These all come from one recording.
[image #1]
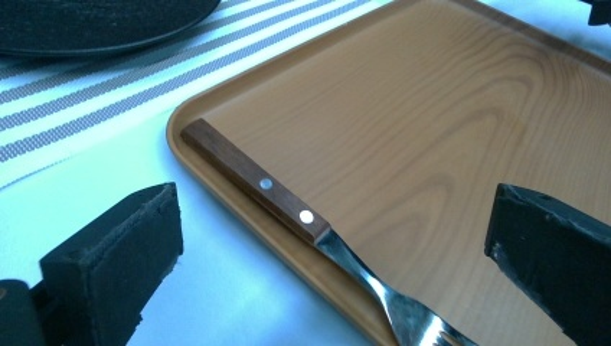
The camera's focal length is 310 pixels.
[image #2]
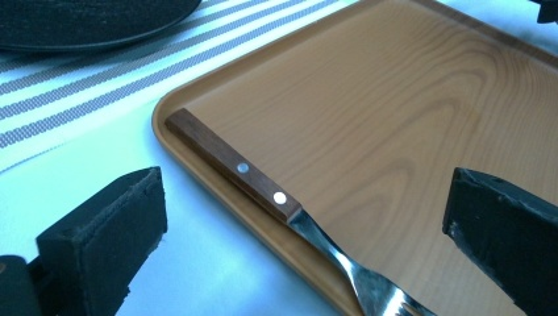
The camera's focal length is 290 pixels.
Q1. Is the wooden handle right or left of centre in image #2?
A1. Left.

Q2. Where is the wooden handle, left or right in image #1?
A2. Left.

